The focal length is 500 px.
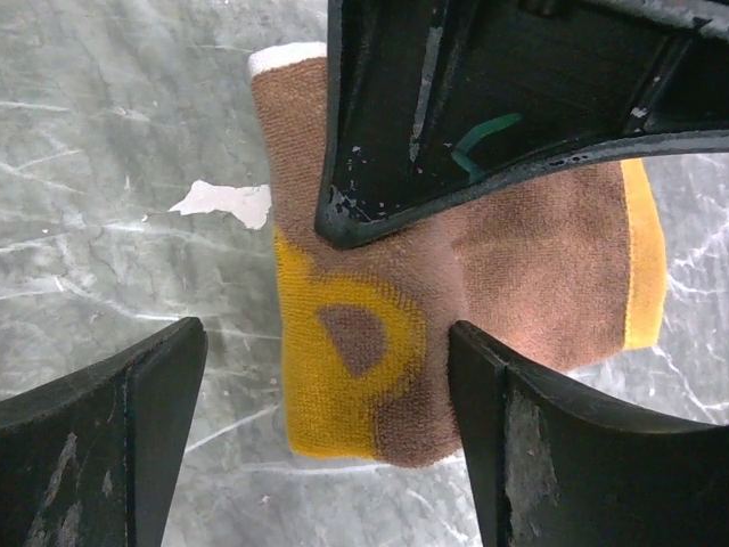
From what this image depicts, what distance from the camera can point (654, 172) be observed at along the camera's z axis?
29.7cm

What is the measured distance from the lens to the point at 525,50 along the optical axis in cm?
9.1

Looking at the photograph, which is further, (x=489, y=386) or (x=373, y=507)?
(x=373, y=507)

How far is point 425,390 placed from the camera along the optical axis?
0.138m

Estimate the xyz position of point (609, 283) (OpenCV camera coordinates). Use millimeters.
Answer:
(101, 4, 207)

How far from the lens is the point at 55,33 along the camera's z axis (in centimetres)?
14.5

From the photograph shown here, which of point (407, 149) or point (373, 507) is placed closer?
point (407, 149)

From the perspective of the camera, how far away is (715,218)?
0.332 metres

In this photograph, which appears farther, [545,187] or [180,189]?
[545,187]

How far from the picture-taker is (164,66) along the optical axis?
0.161 meters

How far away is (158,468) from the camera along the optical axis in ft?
0.364

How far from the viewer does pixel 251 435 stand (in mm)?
180

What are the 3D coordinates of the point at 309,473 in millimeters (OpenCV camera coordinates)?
(-22, 78, 193)

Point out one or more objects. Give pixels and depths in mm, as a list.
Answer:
- small white scrap (221, 201): 172 mm

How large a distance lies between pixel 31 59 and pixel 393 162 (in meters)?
0.116

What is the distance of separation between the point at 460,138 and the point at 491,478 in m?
0.072

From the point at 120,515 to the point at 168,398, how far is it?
0.030 metres

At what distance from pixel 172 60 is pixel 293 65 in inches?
2.07
